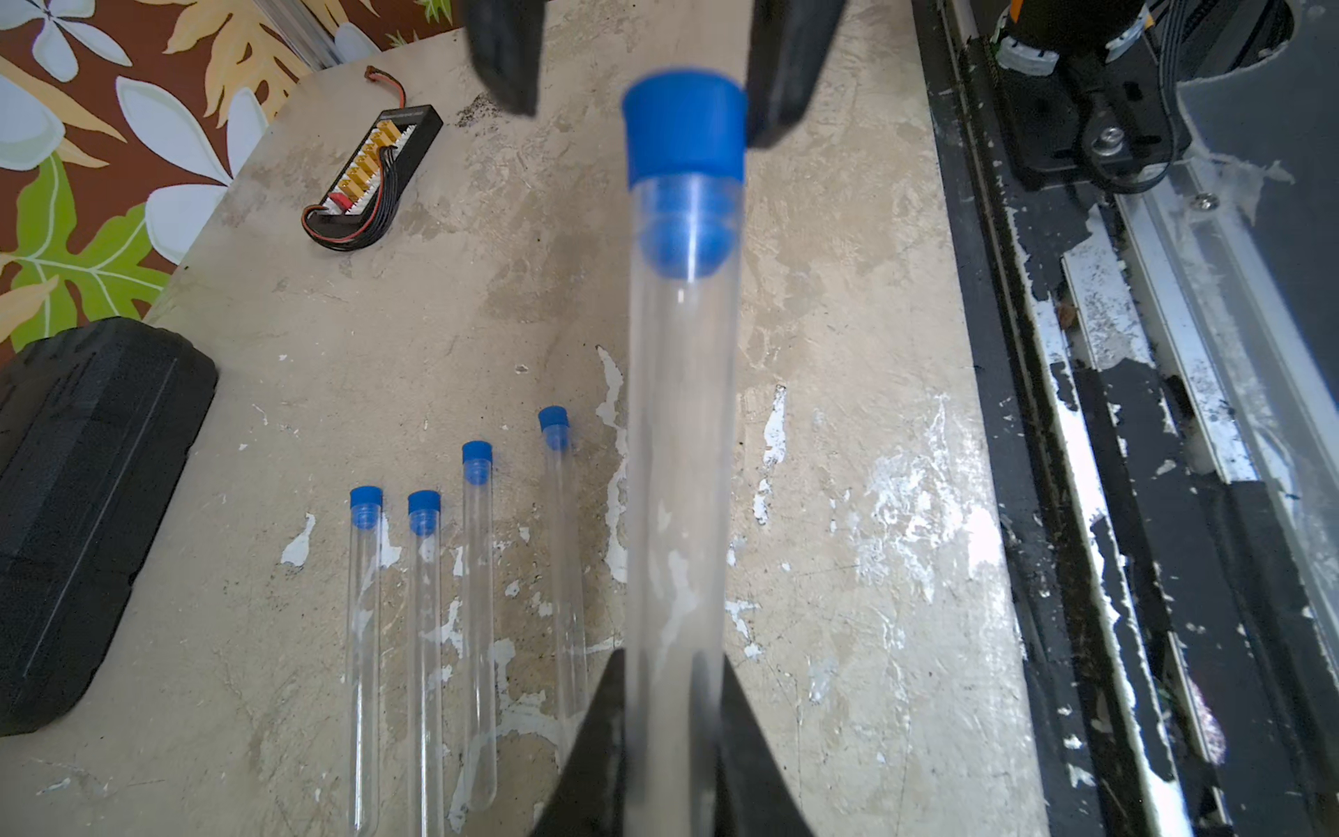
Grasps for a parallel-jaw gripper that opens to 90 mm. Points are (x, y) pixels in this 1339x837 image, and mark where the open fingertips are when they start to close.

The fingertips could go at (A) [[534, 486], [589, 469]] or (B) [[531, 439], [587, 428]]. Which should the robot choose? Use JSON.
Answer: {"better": "B", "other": "misses"}

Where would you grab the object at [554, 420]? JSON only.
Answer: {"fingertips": [[531, 437], [587, 428]]}

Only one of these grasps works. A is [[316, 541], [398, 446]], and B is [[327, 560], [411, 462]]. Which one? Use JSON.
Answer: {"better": "B", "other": "slips"}

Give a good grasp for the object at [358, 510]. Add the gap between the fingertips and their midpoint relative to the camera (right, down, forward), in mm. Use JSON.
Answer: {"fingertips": [[342, 504], [401, 516]], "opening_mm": 47, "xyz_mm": [-178, 55, 282]}

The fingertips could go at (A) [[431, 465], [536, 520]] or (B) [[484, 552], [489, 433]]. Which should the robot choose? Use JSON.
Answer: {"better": "B", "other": "slips"}

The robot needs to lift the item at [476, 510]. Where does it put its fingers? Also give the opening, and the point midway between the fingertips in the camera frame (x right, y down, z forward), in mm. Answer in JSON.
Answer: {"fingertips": [[464, 573], [494, 419]], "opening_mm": 84, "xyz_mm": [-106, 42, 267]}

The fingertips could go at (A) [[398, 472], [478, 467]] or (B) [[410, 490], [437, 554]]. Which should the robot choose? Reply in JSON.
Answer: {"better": "B", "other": "misses"}

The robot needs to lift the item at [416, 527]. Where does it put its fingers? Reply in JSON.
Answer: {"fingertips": [[404, 525], [457, 506]]}

